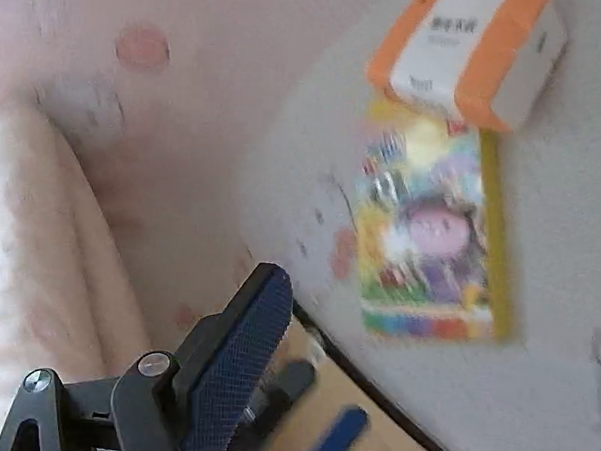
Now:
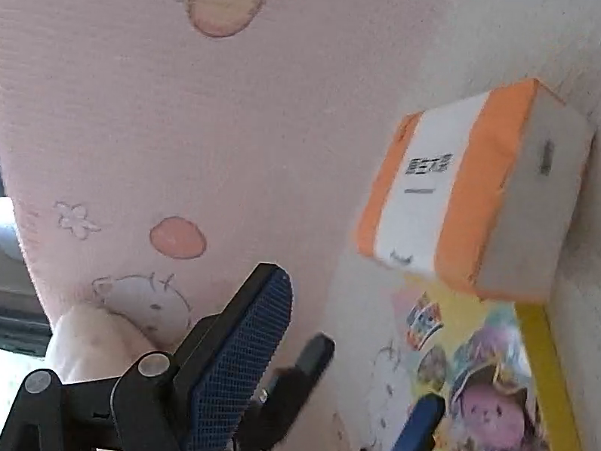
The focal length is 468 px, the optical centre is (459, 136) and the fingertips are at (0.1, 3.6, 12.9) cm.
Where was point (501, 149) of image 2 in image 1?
[518, 29]
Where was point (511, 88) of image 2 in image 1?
out of view
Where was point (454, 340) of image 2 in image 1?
[415, 167]
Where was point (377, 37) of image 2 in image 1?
out of view
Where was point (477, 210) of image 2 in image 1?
[495, 64]
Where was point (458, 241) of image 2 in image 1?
[478, 80]
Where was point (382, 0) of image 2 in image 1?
out of view
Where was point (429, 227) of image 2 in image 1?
[452, 66]
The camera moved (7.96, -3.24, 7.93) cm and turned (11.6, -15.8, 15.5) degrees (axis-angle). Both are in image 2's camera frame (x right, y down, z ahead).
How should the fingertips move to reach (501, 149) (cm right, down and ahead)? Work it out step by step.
Match in image 1: (518, 29)
Lens distortion: small
Without the rotation = (518, 29) rotated by (-11.6, 15.8, -15.5) degrees = (632, 91)
Disparity in x = 632 - 501 = 131 px
Pixels from centre = 632 - 459 = 173 px
Depth = (focal length × move right - pixels from centre × move ahead) / disparity = (468 × 7.96 - 173 × 7.93) / 131 = (3725.28 - 1371.89) / 131 = 2353.39 / 131 = 18.0 cm
Right of the camera = (x - centre x) × depth / focal length = (501 - 459) × 18.0 / 468 = 1.6 cm
Down from the camera = (y - centre y) × depth / focal length = (149 - 136) × 18.0 / 468 = 0.5 cm
From the fingertips = (right, down, depth) - fingertips = (1.6, 0.5, 18.0) - (0.1, 3.6, 12.9) = (1.5, -3.1, 5.1) cm
Between the fingers? no
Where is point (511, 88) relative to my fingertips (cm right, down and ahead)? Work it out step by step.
Match in image 1: out of view, so can't triangulate
Estimated depth ≈ 19.8 cm
Right of the camera = (x - centre x) × depth / focal length = (511 - 459) × 19.8 / 468 = 2.2 cm
Down from the camera = (y - centre y) × depth / focal length = (88 - 136) × 19.8 / 468 = -2.0 cm
From the fingertips = (right, down, depth) - fingertips = (2.2, -2.0, 19.8) - (0.1, 3.6, 12.9) = (2.1, -5.6, 6.9) cm
Between the fingers? no
